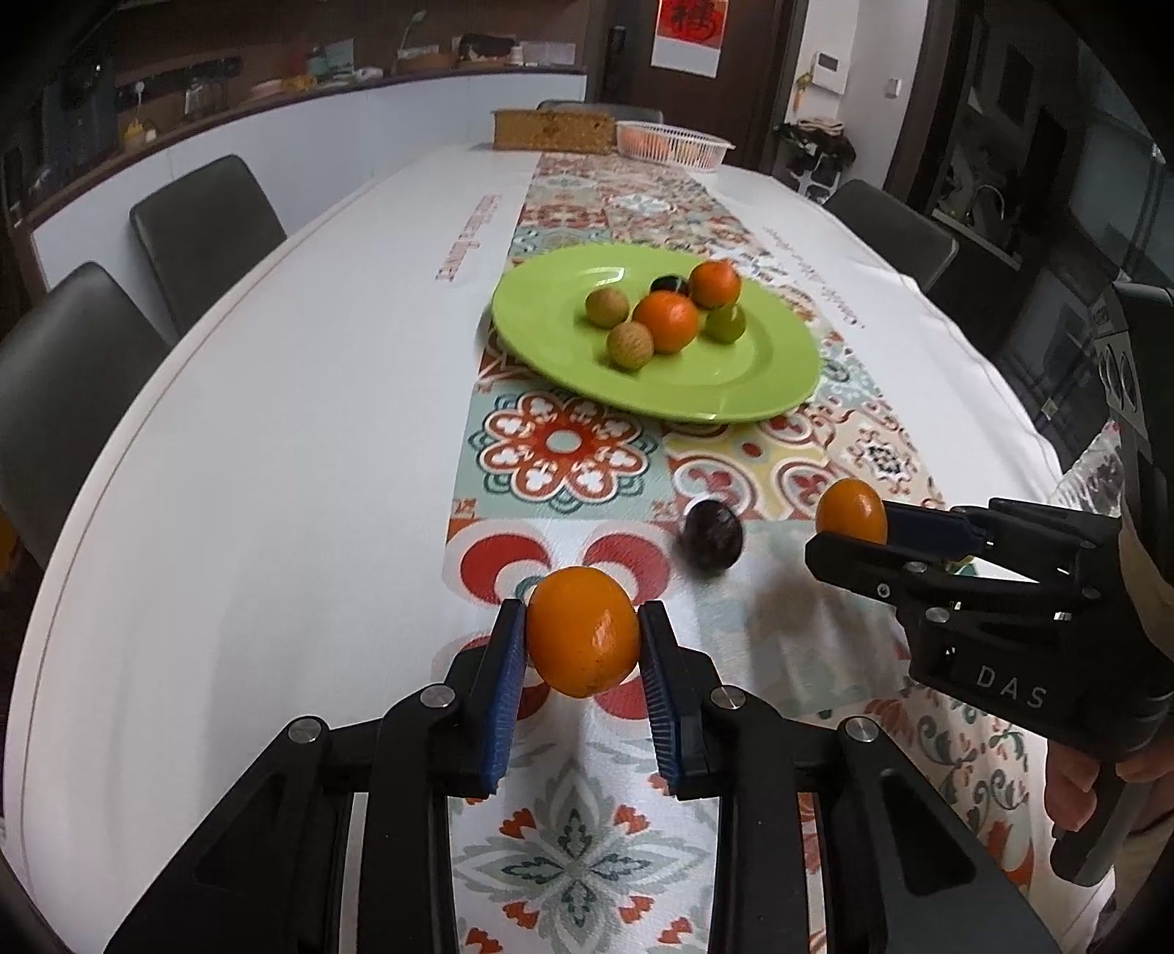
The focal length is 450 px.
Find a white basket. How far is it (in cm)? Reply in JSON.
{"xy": [672, 144], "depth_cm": 70.5}
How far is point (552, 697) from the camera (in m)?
0.15
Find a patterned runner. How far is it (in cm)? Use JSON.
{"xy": [566, 448], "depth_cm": 21.6}
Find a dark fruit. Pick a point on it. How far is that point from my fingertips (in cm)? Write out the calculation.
Where the fingertips would meet: pixel (580, 616), depth ≈ 13.1 cm
Dark fruit: pixel (712, 534), depth ≈ 17.0 cm
Forward = object depth - fingertip depth = 17.0 - 13.1 = 3.9 cm
Right of the fingertips ≈ 5.1 cm
Down from the fingertips ≈ -2.1 cm
Total distance = √(forward² + right² + down²) = √(3.9² + 5.1² + (-2.1)²) = 6.8 cm
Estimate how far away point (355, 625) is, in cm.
15.4
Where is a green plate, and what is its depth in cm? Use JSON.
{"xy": [764, 368], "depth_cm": 26.2}
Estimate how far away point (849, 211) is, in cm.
65.1
